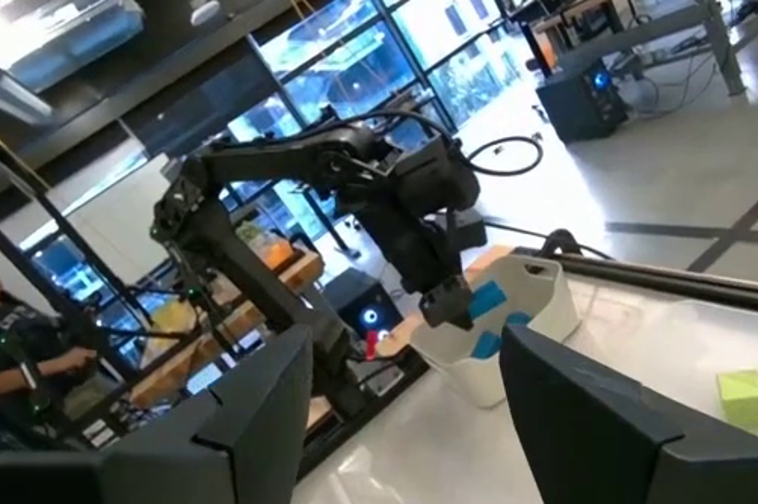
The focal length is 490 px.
The distance from the camera to the yellow-green block at column 745, row 402 is 38.3 centimeters.
Measured against the claw, the yellow-green block at column 745, row 402 lies right.
